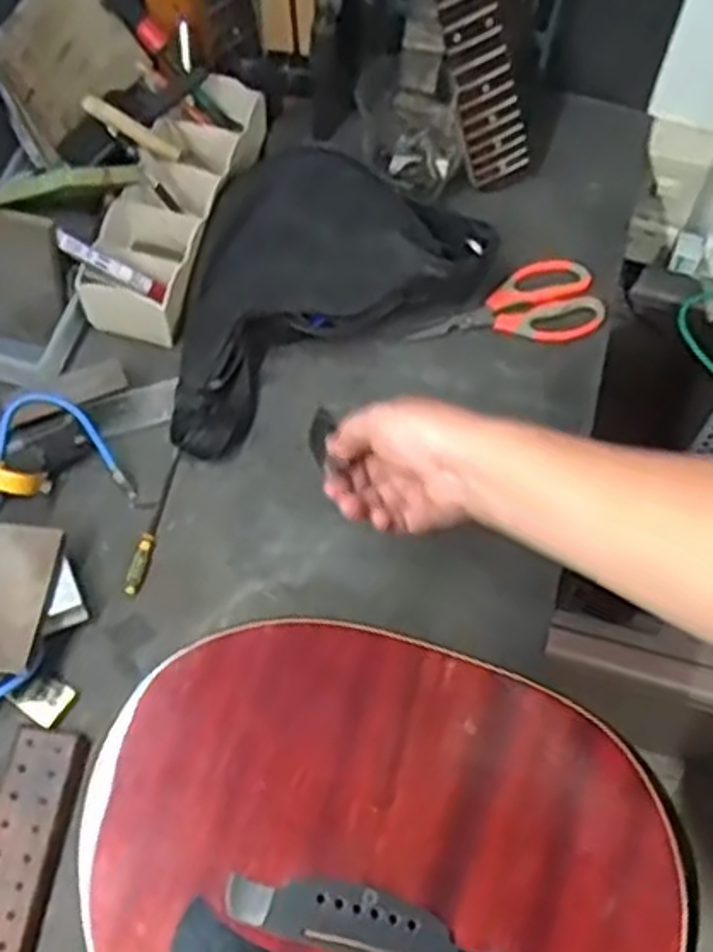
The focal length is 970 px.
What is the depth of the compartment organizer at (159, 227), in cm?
90.8
